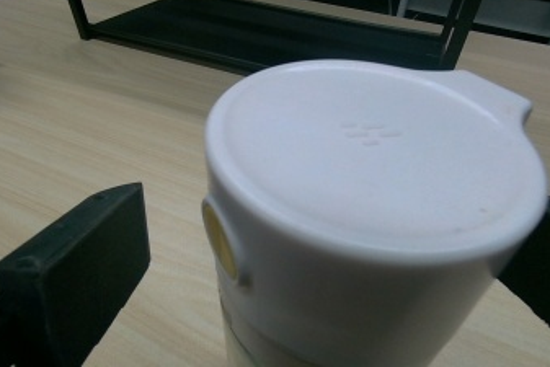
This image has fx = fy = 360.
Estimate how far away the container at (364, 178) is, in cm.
5.8
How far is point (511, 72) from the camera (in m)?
0.457
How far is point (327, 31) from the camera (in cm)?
48.0
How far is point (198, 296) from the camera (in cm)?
18.7
